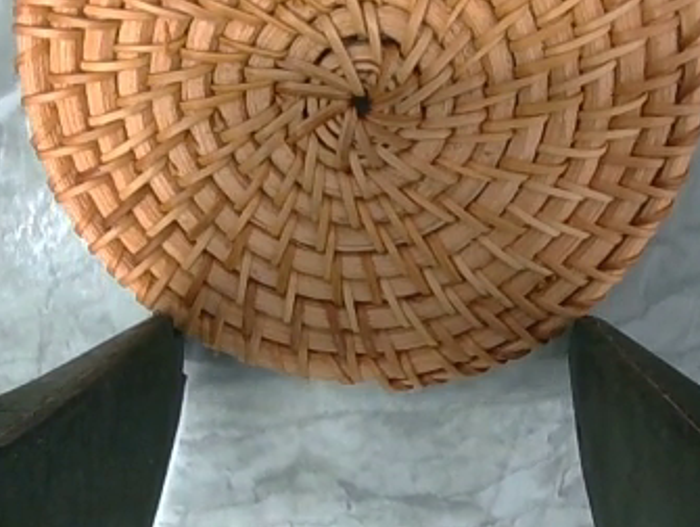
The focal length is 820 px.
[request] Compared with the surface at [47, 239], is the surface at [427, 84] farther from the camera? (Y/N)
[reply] N
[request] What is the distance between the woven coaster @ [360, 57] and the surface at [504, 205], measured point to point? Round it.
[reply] about 3 centimeters
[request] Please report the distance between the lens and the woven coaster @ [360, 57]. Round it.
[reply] about 12 centimeters
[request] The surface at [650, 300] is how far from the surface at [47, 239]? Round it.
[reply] about 11 centimeters
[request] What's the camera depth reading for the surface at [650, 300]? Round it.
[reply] about 14 centimeters
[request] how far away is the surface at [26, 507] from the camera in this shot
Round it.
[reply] about 9 centimeters
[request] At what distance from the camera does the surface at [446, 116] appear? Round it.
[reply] about 13 centimeters
